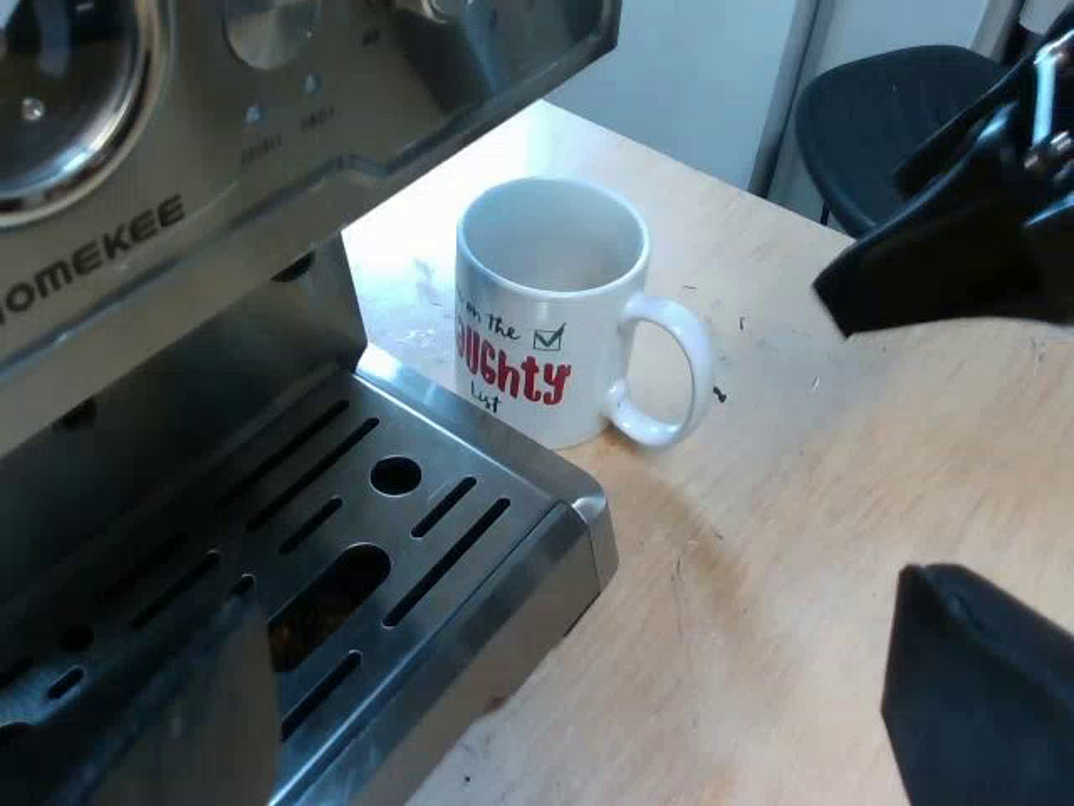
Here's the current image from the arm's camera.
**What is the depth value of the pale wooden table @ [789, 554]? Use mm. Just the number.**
434

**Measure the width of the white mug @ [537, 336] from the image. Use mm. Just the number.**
98

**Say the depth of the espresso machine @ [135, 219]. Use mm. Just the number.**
152

